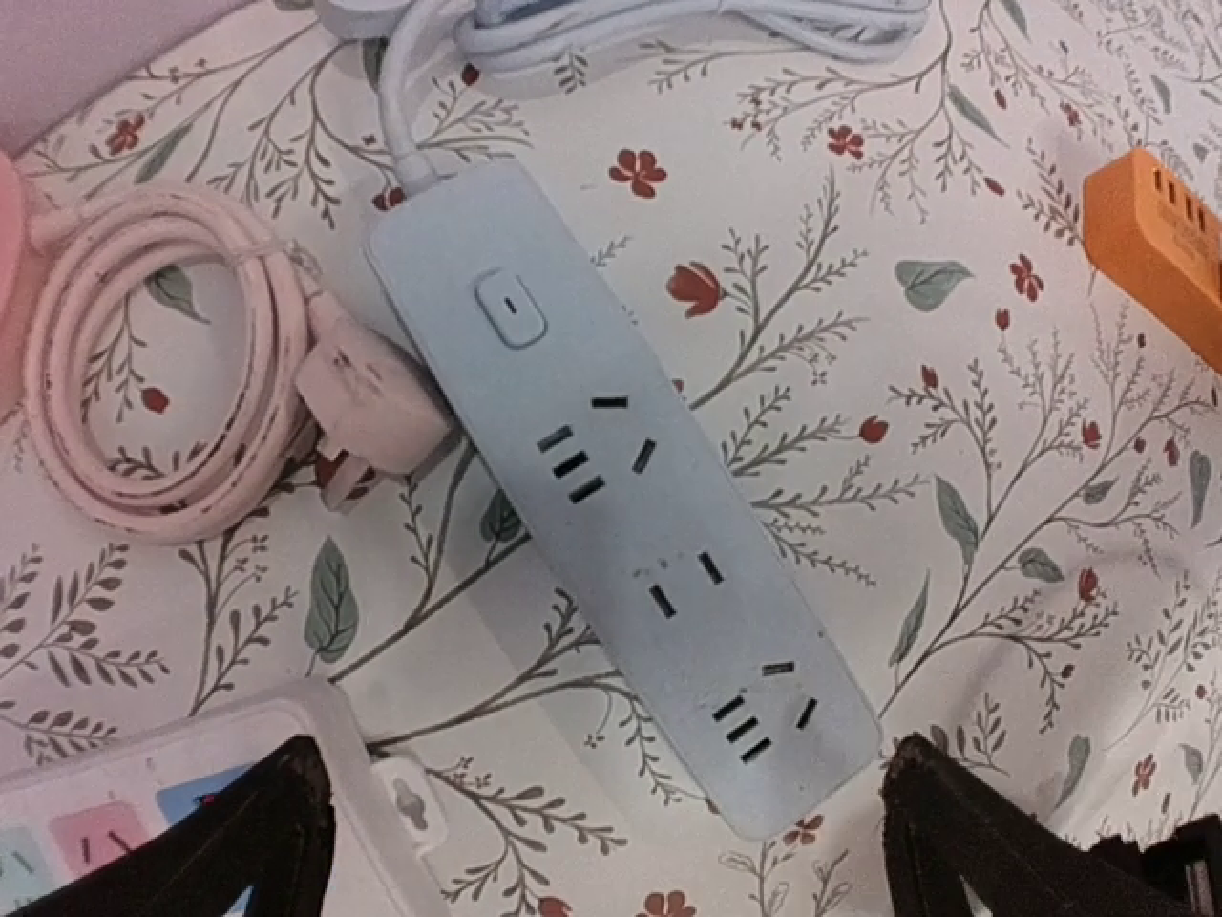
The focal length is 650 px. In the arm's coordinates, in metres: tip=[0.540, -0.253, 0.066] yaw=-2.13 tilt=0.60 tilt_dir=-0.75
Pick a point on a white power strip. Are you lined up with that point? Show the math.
White power strip: at (613, 476)
Spot straight below the gripper: (574, 696)
Gap right in the picture ~ 0.006 m
Gap up in the picture ~ 0.053 m
Picture right, in the arm's axes = (cos(yaw), sin(yaw)) = (cos(-2.13), sin(-2.13)) = (-0.531, -0.848)
Picture up, in the arm's axes = (-sin(yaw), cos(yaw)) = (0.848, -0.531)
Move = gap right * picture right + gap up * picture up = 0.006 * (-0.531, -0.848) + 0.053 * (0.848, -0.531) = (0.042, -0.033) m
Goal = tip + move = (0.540, -0.253) + (0.042, -0.033) = (0.582, -0.286) m
Length of the move = sqrt(0.042**2 + (-0.033)**2) = 0.053 m
Lined up (within 0.02 m)? 0.053 >= 0.02, so no
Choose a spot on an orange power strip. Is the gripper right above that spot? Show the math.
Orange power strip: at (1152, 234)
Spot straight below the gripper: (574, 696)
Gap right in the picture ~ 0.204 m
Gap up in the picture ~ 0.141 m
Picture right, in the arm's axes = (cos(yaw), sin(yaw)) = (cos(-2.13), sin(-2.13)) = (-0.531, -0.848)
Picture up, in the arm's axes = (-sin(yaw), cos(yaw)) = (0.848, -0.531)
Move = gap right * picture right + gap up * picture up = 0.204 * (-0.531, -0.848) + 0.141 * (0.848, -0.531) = (0.011, -0.248) m
Goal = tip + move = (0.540, -0.253) + (0.011, -0.248) = (0.551, -0.501) m
Length of the move = sqrt(0.011**2 + (-0.248)**2) = 0.248 m
Lined up (within 0.02 m)? 0.248 >= 0.02, so no
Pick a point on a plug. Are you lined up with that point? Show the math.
Plug: at (371, 400)
Spot straight below the gripper: (574, 696)
Gap right in the picture ~ -0.045 m
Gap up in the picture ~ 0.066 m
Picture right, in the arm's axes = (cos(yaw), sin(yaw)) = (cos(-2.13), sin(-2.13)) = (-0.531, -0.848)
Picture up, in the arm's axes = (-sin(yaw), cos(yaw)) = (0.848, -0.531)
Move = gap right * picture right + gap up * picture up = -0.045 * (-0.531, -0.848) + 0.066 * (0.848, -0.531) = (0.080, 0.003) m
Goal = tip + move = (0.540, -0.253) + (0.080, 0.003) = (0.620, -0.250) m
Length of the move = sqrt(0.080**2 + 0.003**2) = 0.080 m
Lined up (within 0.02 m)? 0.080 >= 0.02, so no
